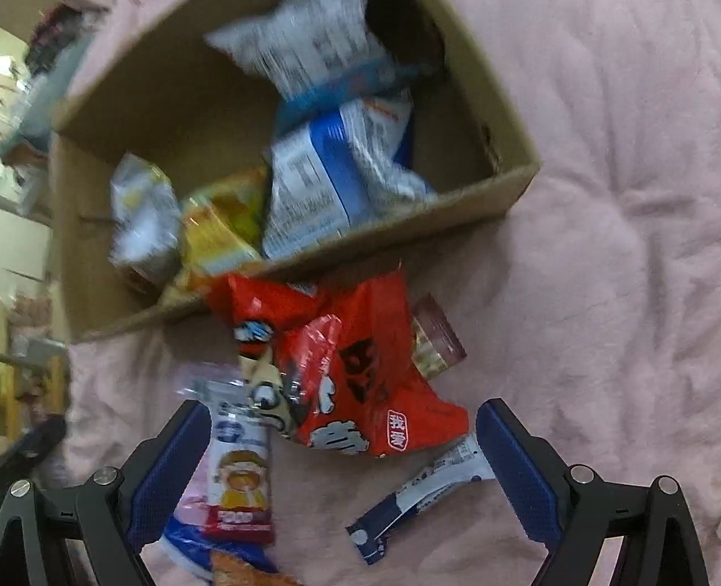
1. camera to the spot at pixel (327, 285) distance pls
It's 205 mm away.
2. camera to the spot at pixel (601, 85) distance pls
It's 158 mm away.
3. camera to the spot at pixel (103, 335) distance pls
It's 171 mm away.
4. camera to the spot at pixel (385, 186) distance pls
It's 153 mm away.
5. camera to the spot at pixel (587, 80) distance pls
It's 163 mm away.
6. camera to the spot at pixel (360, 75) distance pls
It's 165 mm away.
